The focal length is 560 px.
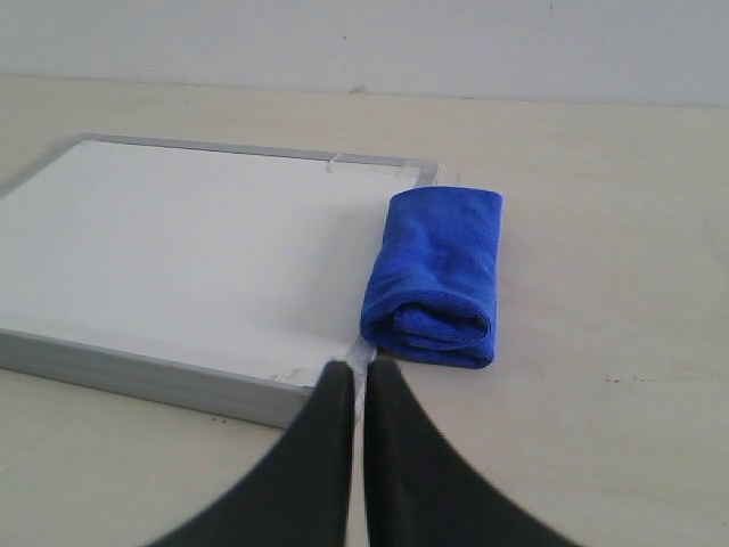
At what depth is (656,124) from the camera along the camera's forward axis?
56.8 cm

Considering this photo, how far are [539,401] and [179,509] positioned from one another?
0.637ft

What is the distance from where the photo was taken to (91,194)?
527mm

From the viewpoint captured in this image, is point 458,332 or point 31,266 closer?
point 458,332

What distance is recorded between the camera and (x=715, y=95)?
1.921 feet

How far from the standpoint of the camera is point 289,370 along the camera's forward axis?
337 millimetres

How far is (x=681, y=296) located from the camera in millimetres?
368

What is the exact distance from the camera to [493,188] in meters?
0.492

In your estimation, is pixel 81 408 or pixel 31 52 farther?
pixel 31 52

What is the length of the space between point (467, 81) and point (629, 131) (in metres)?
0.184

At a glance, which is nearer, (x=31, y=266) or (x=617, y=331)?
(x=617, y=331)

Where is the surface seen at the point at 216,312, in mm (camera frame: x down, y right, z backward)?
(42, -100, -383)

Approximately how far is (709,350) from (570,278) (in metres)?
0.092

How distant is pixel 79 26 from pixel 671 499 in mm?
811

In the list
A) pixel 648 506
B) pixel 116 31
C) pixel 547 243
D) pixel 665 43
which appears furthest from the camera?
pixel 116 31

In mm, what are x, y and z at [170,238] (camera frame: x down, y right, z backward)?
(-10, -157, -460)

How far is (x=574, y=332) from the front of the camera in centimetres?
35.0

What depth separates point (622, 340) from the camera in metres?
0.342

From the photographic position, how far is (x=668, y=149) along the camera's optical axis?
526 mm

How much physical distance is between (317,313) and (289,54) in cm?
42.0

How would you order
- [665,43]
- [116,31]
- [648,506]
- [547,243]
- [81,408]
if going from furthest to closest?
[116,31]
[665,43]
[547,243]
[81,408]
[648,506]

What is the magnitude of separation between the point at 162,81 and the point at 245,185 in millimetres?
328

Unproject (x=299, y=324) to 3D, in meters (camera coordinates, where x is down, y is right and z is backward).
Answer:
(0.048, -0.042, -0.369)
